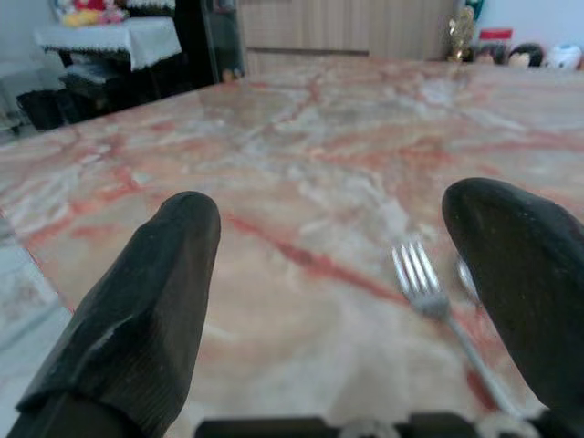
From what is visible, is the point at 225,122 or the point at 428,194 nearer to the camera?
the point at 428,194

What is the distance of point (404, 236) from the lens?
11.12 inches

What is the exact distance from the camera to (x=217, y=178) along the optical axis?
39.8 cm

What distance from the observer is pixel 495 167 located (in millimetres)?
371

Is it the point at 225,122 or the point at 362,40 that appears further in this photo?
the point at 362,40

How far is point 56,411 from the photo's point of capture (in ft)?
0.169

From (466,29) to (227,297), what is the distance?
1.397m

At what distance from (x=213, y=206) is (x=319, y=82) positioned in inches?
27.72

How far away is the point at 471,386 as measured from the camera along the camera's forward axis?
0.582 ft

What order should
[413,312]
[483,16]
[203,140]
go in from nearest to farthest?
[413,312], [203,140], [483,16]

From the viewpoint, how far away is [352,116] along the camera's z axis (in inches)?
21.52

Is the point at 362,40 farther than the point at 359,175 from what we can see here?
Yes

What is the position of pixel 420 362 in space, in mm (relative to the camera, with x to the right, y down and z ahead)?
(67, 78, 190)

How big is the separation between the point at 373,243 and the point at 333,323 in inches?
3.30

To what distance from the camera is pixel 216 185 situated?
0.383m

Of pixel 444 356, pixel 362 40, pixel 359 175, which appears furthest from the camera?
pixel 362 40

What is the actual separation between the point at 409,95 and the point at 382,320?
505mm

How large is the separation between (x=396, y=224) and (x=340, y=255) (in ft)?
0.196

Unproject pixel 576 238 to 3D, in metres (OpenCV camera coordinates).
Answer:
(0.050, 0.005, 0.065)

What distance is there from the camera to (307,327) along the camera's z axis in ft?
0.709

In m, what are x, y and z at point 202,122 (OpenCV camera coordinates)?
(-0.140, -0.141, 0.573)

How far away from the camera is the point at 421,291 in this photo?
230 millimetres
